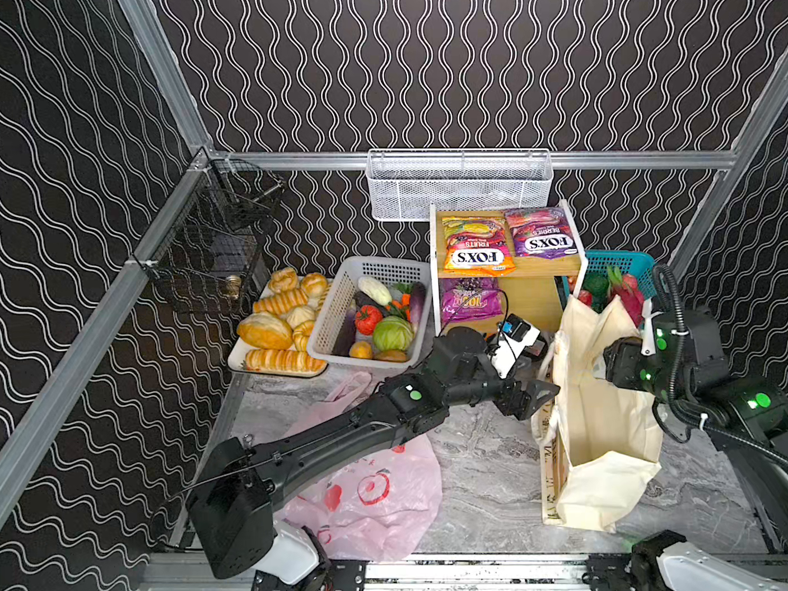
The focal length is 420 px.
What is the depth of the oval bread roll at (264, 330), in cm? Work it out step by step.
Physical size: about 13.0 cm
Edges: (237, 330), (291, 330)
Size in the image = 291 - 237 = 54 px
Distance from the camera = focal length * physical size / size in the image = 420 * 13.0 / 54 = 101.1 cm
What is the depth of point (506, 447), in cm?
92.4
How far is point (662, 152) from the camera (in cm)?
95.8
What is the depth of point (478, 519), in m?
0.831
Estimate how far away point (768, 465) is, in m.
0.418
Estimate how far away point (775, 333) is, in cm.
84.0
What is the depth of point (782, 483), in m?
0.414
